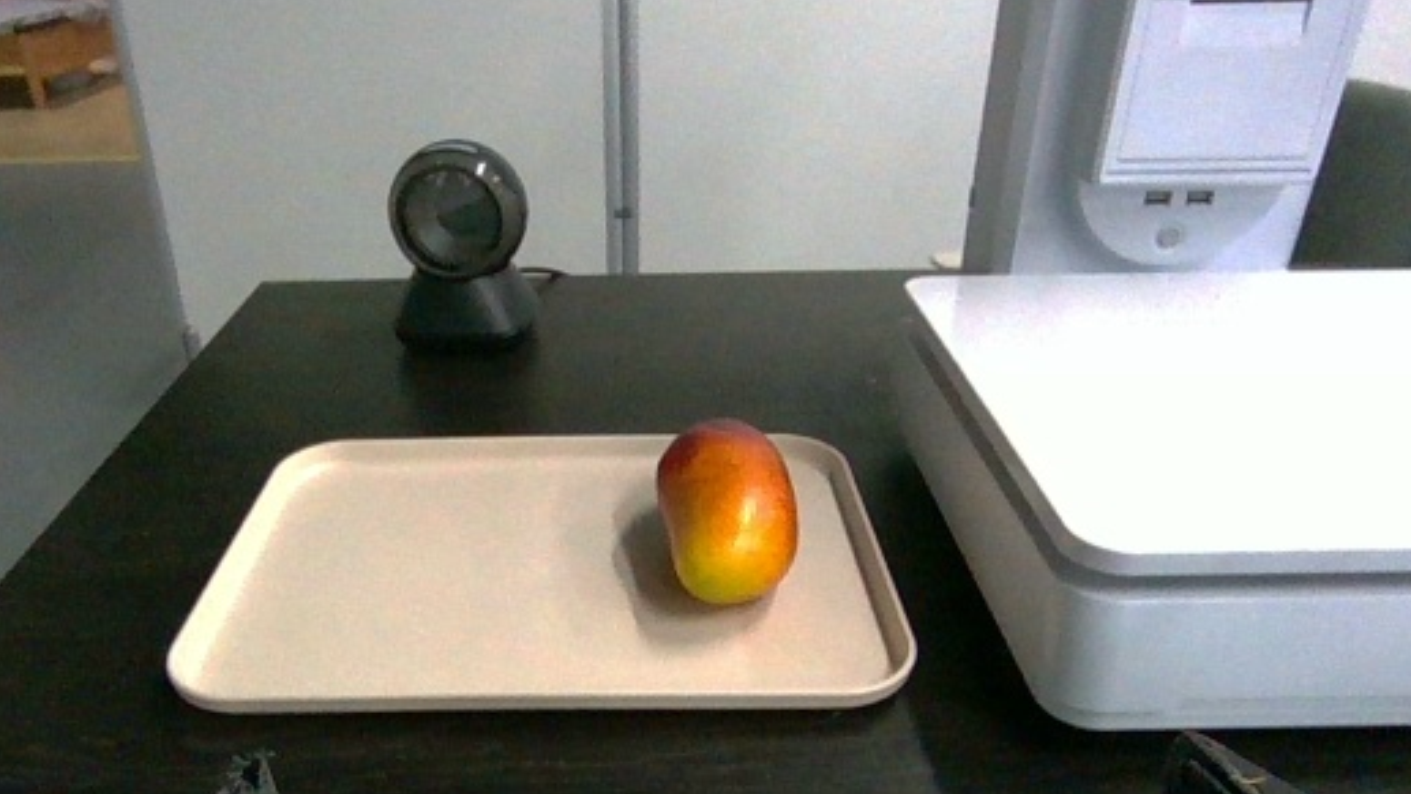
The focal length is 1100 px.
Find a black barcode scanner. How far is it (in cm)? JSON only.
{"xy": [459, 249], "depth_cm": 72.6}
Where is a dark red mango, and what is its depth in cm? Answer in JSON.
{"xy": [724, 508], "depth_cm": 46.0}
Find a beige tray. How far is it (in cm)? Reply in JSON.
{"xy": [429, 587], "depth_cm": 49.9}
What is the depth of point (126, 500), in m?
0.58
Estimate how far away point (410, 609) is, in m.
0.49
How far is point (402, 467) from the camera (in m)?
0.60
